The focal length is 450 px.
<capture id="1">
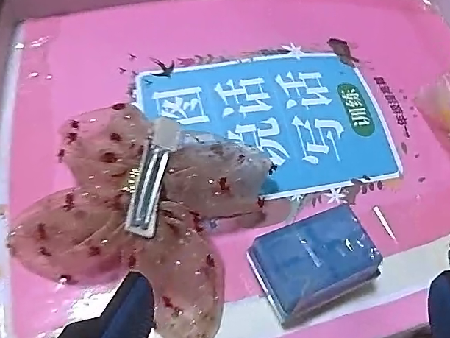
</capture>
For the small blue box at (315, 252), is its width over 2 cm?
Yes
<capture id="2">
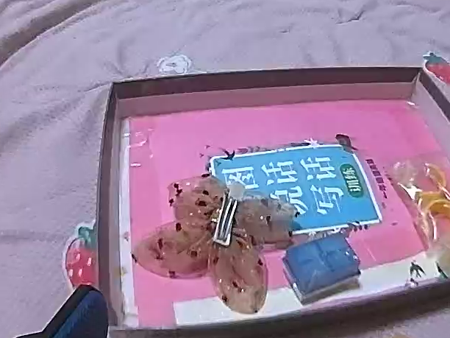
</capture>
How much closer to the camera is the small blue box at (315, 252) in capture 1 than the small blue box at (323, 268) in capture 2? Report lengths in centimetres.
11.8 cm
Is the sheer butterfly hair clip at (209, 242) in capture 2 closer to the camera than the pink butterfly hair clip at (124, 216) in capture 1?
No
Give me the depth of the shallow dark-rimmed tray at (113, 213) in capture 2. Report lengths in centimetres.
30.8 cm
